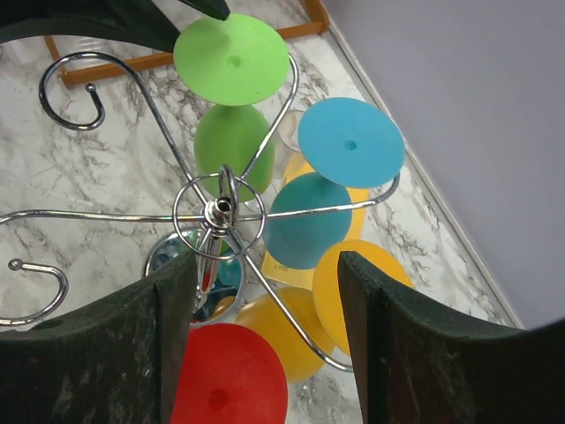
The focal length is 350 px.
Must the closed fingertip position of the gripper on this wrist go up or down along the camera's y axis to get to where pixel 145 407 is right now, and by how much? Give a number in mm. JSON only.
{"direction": "down", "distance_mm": 32}

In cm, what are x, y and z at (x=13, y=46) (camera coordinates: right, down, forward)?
(-41.7, -25.7, 53.0)

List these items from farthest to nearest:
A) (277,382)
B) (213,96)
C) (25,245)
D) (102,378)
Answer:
(25,245) > (213,96) > (277,382) > (102,378)

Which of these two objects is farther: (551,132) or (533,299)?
(533,299)

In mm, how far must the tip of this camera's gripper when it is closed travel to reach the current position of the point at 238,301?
386

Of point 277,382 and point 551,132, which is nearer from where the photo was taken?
point 277,382

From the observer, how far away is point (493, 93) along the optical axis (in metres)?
0.525

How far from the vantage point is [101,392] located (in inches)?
2.68

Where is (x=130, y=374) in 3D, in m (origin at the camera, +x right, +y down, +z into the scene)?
(-0.036, 0.038, 0.080)

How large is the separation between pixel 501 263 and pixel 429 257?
0.140 meters

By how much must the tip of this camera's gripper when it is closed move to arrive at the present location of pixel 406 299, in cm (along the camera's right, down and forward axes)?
(3.9, 0.4, -5.9)

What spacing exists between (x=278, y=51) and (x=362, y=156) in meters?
0.090

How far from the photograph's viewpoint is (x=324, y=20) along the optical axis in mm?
683

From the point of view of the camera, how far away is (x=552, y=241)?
545 millimetres

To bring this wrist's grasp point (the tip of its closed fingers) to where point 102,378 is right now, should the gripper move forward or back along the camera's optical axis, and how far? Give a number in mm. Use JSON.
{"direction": "back", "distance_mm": 81}

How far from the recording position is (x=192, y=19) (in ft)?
2.081

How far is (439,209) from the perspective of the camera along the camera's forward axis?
2.201 feet

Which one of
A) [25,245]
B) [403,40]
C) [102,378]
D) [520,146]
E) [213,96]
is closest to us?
[102,378]

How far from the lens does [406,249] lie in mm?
623

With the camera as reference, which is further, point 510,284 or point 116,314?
point 510,284

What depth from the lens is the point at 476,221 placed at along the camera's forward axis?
0.649m

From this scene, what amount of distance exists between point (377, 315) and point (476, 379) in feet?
0.132

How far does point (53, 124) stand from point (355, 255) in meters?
0.552

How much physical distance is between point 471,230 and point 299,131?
565 mm

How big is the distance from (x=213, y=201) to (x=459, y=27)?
20.60 inches

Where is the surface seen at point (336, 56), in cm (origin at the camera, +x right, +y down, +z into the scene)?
(10.8, -32.4, 71.1)

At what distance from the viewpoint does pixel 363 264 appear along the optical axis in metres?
0.122
